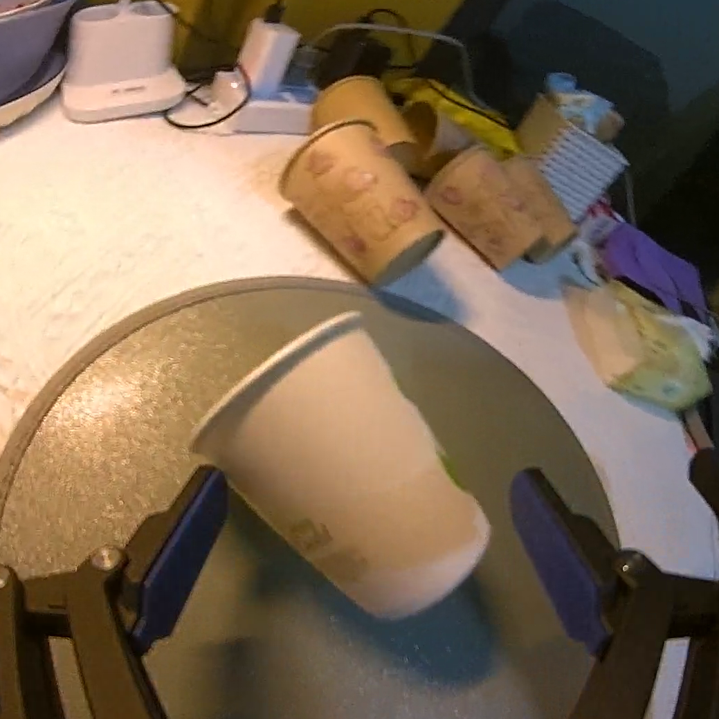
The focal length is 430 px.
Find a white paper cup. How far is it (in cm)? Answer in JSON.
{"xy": [347, 468], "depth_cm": 10.6}
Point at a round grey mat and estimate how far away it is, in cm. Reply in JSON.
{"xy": [104, 400], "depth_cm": 14.3}
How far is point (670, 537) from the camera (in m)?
0.240
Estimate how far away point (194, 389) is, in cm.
16.3
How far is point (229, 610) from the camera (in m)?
0.122
